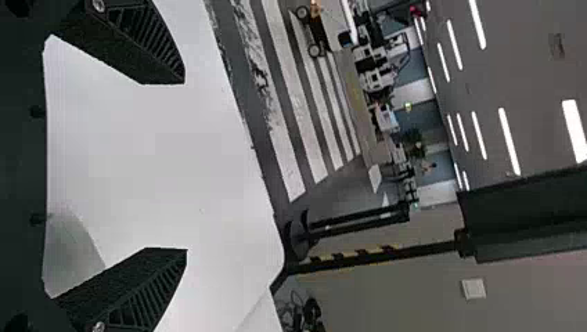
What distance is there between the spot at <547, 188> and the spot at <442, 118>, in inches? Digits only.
548.0
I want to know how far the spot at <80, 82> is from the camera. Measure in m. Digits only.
0.312
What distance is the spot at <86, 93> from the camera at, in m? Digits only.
0.315
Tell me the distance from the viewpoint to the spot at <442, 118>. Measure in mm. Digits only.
13787
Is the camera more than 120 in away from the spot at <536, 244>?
no
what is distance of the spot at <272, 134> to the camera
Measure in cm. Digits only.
252.9
